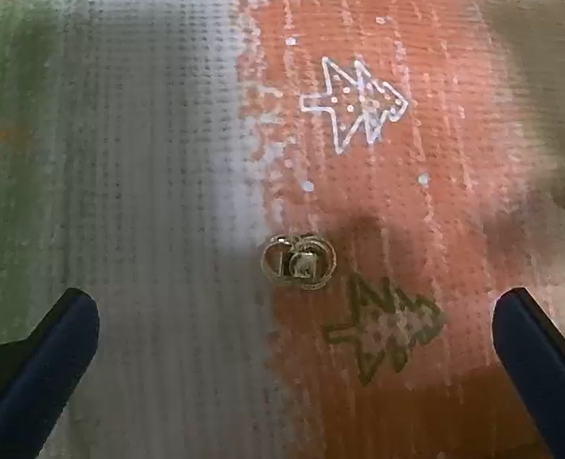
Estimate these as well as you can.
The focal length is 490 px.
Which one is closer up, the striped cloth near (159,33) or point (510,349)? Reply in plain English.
Of the two, the striped cloth near (159,33) and point (510,349), the one nearest the camera is point (510,349).
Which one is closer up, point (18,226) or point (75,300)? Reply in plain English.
Of the two, point (18,226) and point (75,300), the one nearest the camera is point (75,300).
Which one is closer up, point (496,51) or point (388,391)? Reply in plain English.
Of the two, point (496,51) and point (388,391), the one nearest the camera is point (388,391).
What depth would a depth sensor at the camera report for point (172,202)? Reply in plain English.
The scene depth at point (172,202) is 16.2cm.
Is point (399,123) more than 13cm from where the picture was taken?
Yep
